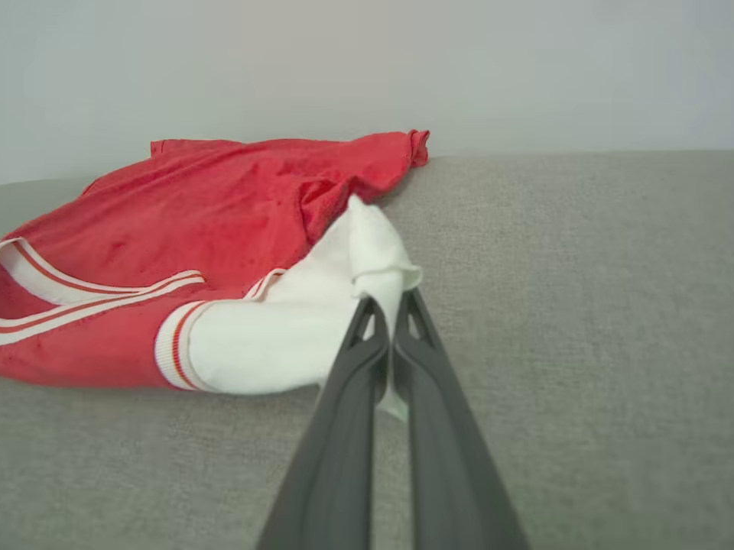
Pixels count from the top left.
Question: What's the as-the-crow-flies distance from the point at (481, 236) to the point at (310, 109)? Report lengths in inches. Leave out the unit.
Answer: 14.1

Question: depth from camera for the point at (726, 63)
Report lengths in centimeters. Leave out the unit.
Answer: 36.4

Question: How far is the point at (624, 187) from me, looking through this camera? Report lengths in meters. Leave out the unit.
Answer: 0.263

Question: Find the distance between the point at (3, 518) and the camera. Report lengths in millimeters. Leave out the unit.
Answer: 173

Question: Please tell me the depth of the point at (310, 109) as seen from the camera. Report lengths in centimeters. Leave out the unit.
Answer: 50.1

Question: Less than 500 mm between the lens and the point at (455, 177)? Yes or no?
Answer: Yes.

